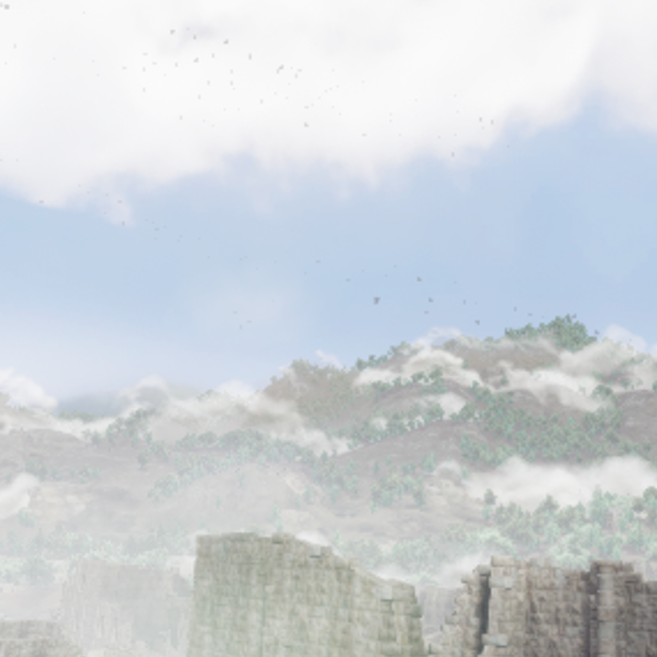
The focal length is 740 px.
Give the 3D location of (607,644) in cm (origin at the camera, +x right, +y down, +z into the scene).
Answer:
(1080, 1288, 2979)

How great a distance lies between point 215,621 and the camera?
105 feet

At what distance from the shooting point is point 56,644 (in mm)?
30580

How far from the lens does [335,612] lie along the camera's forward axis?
91.4 ft

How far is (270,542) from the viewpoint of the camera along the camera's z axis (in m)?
31.1

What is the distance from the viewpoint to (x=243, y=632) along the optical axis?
30637mm

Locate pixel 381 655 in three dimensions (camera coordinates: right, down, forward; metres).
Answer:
(1.74, 12.06, 26.02)

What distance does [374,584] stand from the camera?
89.0 ft

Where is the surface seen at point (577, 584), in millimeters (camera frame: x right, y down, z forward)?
(10250, 11209, 31834)

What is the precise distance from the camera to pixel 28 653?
96.8 ft

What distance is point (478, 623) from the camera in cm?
3402

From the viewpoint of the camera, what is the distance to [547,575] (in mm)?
32746
